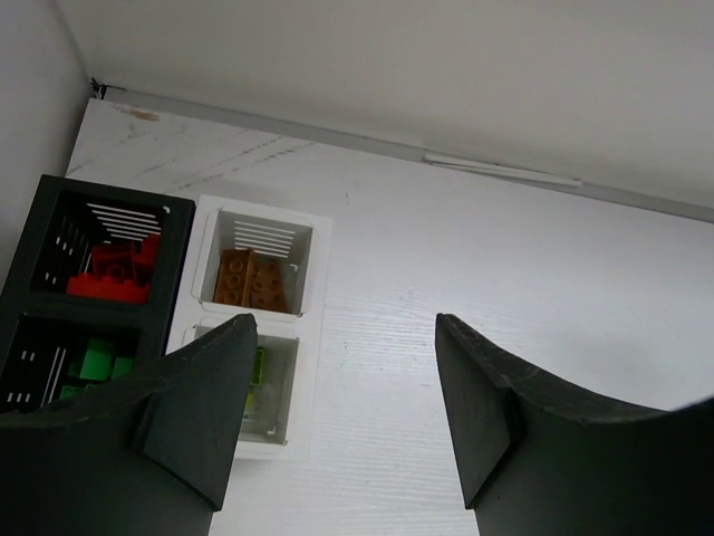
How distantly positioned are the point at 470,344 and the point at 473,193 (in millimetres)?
483

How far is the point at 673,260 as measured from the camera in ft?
2.017

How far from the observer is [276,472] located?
16.28 inches

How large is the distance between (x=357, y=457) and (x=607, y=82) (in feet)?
1.507

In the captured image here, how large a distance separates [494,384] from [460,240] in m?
0.467

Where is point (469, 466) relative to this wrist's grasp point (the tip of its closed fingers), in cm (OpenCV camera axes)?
(3.2, 3.0, -4.6)

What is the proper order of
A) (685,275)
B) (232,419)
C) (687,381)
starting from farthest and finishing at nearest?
(685,275) → (687,381) → (232,419)

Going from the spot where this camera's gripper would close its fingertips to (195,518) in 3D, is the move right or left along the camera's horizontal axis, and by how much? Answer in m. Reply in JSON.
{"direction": "left", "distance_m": 0.031}

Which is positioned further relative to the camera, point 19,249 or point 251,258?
point 251,258

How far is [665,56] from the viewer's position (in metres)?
0.409

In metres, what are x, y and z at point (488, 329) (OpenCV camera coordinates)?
(0.150, 0.065, 0.512)

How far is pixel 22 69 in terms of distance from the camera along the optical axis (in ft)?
1.217

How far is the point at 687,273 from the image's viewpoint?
2.016 feet

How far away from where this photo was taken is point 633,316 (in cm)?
57.0

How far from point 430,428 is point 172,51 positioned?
18.80 inches

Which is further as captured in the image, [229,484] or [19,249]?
[229,484]

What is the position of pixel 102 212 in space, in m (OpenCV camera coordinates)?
(-0.205, -0.049, 0.344)

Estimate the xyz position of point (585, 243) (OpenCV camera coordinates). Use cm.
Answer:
(30.3, -4.1, 58.4)

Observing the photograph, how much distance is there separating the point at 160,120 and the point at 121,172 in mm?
76

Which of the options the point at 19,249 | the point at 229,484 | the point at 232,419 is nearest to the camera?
the point at 232,419

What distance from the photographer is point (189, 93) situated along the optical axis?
1.657 feet

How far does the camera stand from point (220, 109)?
0.515m

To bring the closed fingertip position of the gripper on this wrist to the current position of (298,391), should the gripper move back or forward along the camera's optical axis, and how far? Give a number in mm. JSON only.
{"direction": "forward", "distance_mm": 165}

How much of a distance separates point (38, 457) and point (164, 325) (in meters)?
0.272

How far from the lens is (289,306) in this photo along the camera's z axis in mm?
432

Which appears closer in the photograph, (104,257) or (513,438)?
(513,438)

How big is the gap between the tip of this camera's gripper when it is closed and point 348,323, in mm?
325
